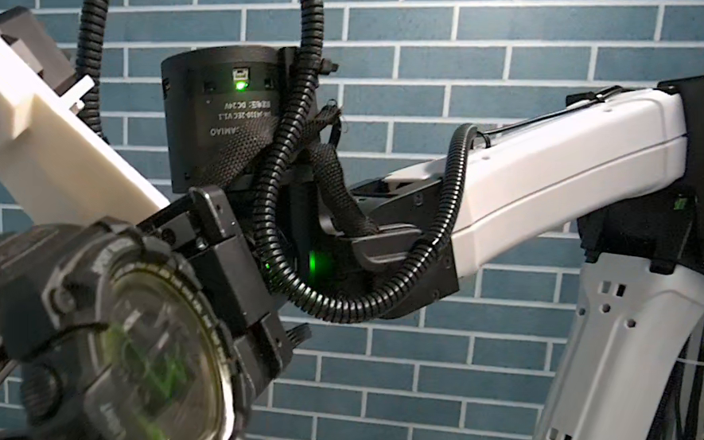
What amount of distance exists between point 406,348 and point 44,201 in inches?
23.16

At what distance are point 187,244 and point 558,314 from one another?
24.78 inches

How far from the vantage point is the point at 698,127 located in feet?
1.27

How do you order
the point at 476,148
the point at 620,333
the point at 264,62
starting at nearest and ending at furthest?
the point at 264,62 → the point at 476,148 → the point at 620,333

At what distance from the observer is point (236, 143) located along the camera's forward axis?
20.9 cm

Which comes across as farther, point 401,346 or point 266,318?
point 401,346

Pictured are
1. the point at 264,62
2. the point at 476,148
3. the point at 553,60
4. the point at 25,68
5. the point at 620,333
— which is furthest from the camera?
the point at 553,60

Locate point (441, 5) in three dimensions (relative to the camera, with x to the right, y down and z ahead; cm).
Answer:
(9.1, -22.4, 67.3)

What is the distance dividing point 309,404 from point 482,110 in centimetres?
39.8

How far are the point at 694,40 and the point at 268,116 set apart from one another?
0.63m

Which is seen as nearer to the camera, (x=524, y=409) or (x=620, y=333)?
(x=620, y=333)

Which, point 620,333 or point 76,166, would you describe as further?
point 620,333

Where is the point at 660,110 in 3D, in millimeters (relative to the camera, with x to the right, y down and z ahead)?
(175, -58, 381)

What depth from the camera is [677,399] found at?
694mm

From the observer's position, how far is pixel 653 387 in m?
0.42

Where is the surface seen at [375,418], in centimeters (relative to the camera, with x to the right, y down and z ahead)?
(2.5, 24.5, 71.0)

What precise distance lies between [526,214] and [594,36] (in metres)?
0.44

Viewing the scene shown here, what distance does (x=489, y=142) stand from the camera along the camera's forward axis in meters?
0.32

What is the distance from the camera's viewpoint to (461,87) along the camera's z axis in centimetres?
68.1

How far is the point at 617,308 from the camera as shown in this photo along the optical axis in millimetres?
419

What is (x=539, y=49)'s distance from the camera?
0.69 m

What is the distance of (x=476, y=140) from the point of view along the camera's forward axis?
12.56 inches

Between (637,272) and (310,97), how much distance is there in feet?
0.95
